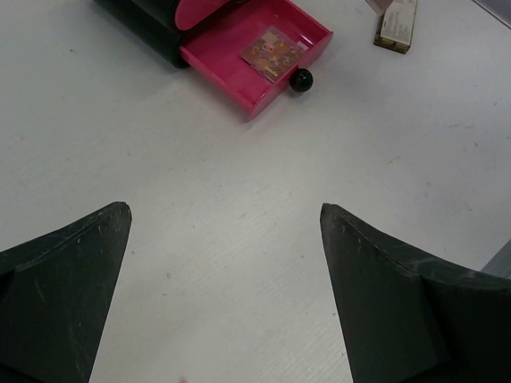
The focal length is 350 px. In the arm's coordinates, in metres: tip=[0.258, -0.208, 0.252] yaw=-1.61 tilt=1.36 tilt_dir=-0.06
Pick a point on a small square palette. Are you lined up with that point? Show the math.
Small square palette: at (272, 48)
Where the gripper would land, going straight down: (209, 292)
Gap right in the image ≈ 0.073 m
Gap up in the image ≈ 0.316 m
Image right, in the arm's axes = (cos(yaw), sin(yaw)) = (cos(-1.61), sin(-1.61)) = (-0.039, -0.999)
Image up, in the arm's axes = (-sin(yaw), cos(yaw)) = (0.999, -0.039)
Move = gap right * image right + gap up * image up = 0.073 * (-0.039, -0.999) + 0.316 * (0.999, -0.039) = (0.313, -0.085) m
Goal = tip + move = (0.258, -0.208) + (0.313, -0.085) = (0.571, -0.293) m
Distance to move = sqrt(0.313^2 + (-0.085)^2) = 0.324 m
Lined up (within 0.02 m)? 0.324 >= 0.02, so no
